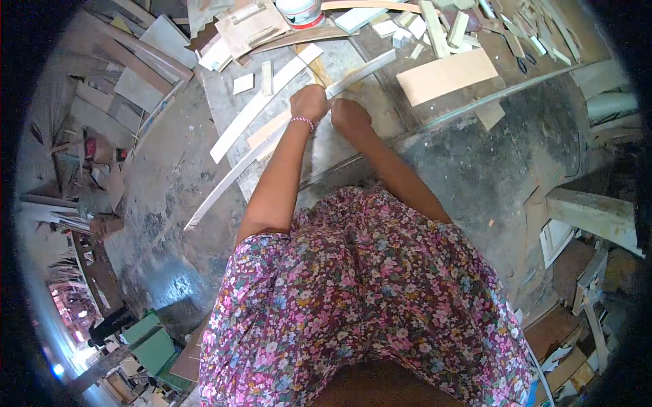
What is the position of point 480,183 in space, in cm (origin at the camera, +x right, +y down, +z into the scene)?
(104.0, -13.0, 120.3)

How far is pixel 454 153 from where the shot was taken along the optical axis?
119.6 centimetres

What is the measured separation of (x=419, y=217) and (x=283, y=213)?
0.591 ft

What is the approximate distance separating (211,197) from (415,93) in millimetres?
539

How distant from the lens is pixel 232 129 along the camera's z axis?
495 mm

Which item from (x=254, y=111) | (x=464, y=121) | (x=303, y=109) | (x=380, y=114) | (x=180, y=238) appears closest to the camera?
(x=303, y=109)

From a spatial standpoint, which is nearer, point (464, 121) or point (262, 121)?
point (262, 121)

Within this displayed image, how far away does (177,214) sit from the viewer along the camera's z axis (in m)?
1.751

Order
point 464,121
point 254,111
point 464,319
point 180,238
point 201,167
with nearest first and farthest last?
point 464,319
point 254,111
point 464,121
point 201,167
point 180,238

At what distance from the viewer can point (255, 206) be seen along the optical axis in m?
0.256

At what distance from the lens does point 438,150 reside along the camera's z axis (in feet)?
4.006

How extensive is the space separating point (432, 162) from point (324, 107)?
1.081 metres

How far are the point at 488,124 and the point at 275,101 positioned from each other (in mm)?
1494

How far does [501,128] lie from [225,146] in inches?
69.68

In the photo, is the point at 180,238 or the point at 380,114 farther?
the point at 180,238

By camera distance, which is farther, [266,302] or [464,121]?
[464,121]

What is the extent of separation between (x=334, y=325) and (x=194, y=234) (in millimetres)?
2095

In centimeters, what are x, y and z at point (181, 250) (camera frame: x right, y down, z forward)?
(-171.5, 54.3, 185.3)

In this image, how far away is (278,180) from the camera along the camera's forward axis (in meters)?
0.275

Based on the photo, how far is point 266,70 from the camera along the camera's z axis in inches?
17.63

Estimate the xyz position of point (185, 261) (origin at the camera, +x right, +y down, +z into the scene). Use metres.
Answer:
(-1.705, 0.690, 1.886)

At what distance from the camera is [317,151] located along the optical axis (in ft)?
1.547

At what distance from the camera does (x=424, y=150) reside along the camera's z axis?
4.012ft
